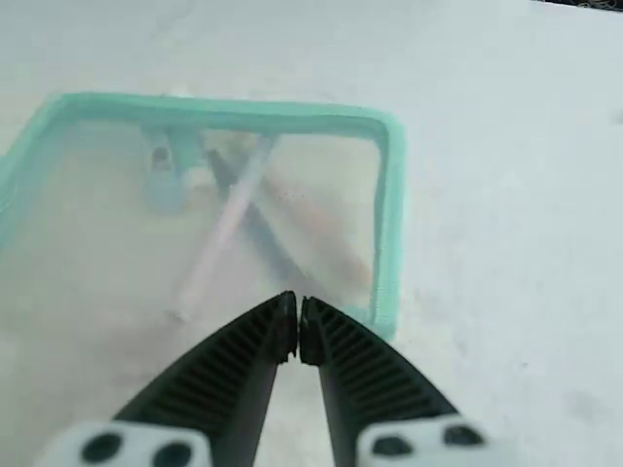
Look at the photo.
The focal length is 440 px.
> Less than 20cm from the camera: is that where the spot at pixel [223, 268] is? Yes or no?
no
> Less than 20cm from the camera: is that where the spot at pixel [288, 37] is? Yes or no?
no
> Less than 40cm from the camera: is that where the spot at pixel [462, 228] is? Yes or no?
yes
